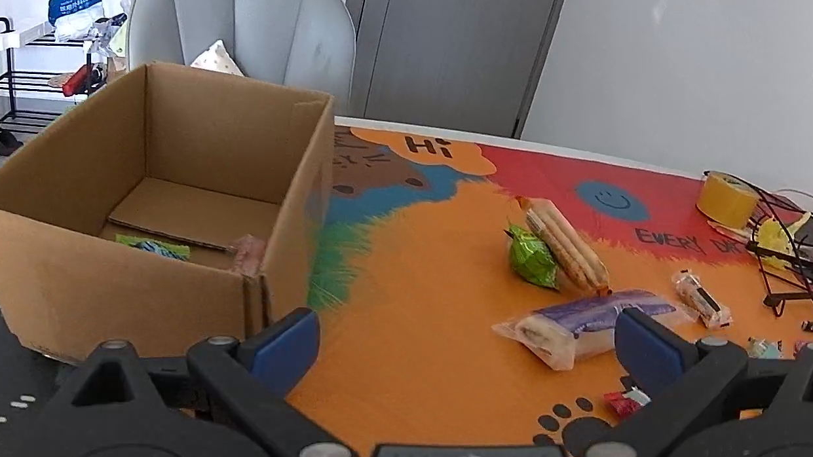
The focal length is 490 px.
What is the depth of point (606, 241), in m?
0.459
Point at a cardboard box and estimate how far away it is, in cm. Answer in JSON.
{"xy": [203, 159], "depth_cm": 33.1}
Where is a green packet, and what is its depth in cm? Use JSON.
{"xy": [534, 262], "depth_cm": 35.7}
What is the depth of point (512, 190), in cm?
50.2
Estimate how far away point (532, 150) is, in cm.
61.5
